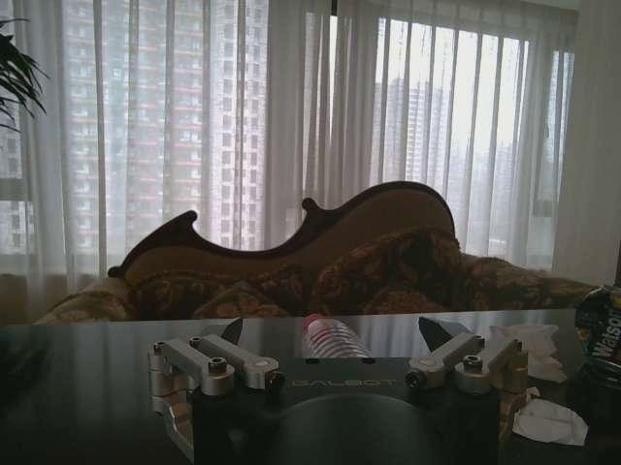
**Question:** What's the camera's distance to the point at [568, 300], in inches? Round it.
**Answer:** 49 in, roughly.

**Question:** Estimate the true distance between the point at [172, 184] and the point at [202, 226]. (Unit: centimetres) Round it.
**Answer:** That's roughly 30 cm.

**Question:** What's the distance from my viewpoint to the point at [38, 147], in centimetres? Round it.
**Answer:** Depth: 209 cm.

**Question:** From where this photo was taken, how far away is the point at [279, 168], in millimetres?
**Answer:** I'd say 2397 mm.

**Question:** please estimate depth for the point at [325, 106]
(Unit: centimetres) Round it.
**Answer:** Maybe 243 cm.

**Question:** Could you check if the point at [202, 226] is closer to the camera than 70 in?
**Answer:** No.

